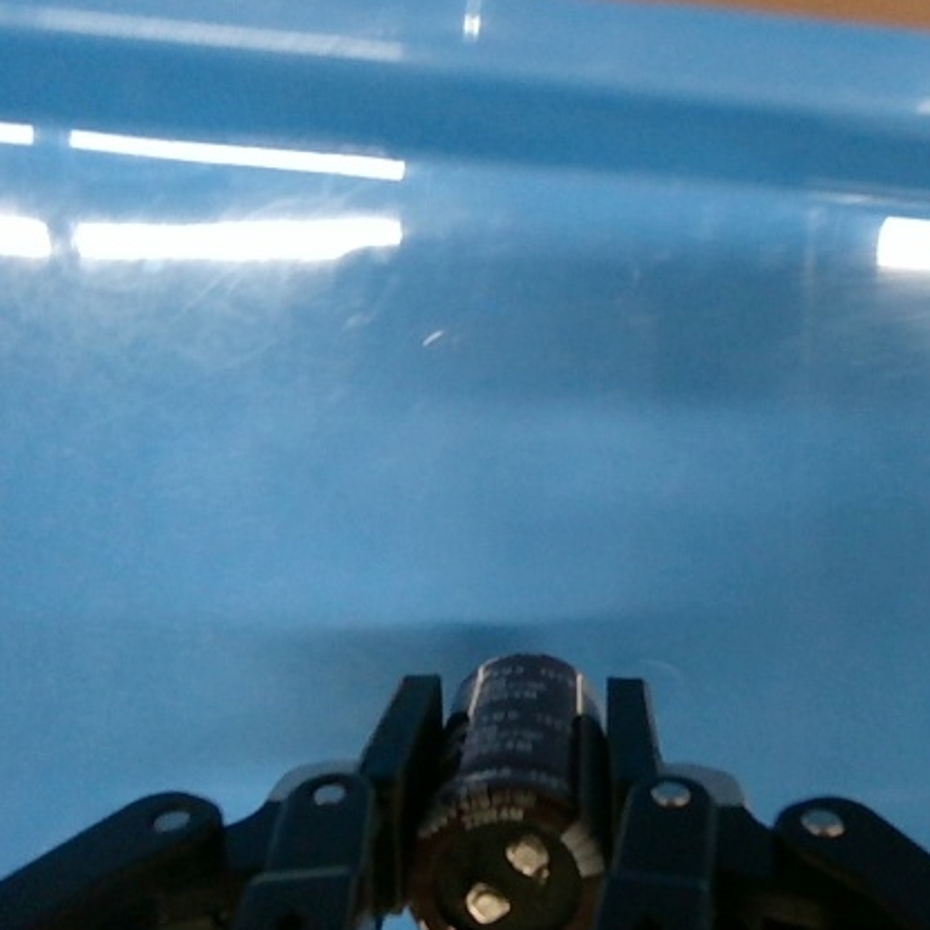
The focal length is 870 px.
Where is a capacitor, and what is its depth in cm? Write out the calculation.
Pixel: (506, 792)
Edge pixels: (425, 807), (602, 807)
Size in the image = 602 - 425 = 177 px
True size: about 2.5 cm
Depth = focal length * true size / size in the image = 870 * 2.5 / 177 = 12.3 cm
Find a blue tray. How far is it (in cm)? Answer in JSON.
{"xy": [591, 425], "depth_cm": 17.8}
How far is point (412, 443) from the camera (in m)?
0.175
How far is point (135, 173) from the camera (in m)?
0.162
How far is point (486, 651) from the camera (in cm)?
18.5
